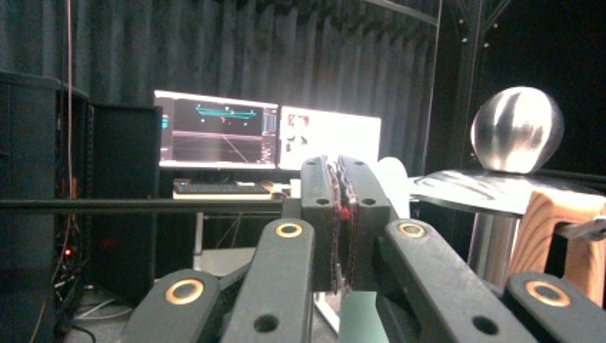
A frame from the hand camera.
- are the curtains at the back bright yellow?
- no, the curtains are dark.
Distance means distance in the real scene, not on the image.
- How far would I have to move to get from the point at (438, 95) to the point at (119, 160) in a straight line?
- 1.56m
- How far does the ball located at (516, 129) sit from the point at (325, 233)?
- 0.09m
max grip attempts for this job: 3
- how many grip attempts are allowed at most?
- 3 attempts
- Quick one: depth of the ball located at (516, 129)?
- 0.12m
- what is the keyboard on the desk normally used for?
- typing on a computer
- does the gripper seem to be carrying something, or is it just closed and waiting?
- looks closed and waiting
- Looking at this photo, is the point at (325, 233) or the point at (246, 177) farther from where the picture was taken?
- the point at (246, 177)
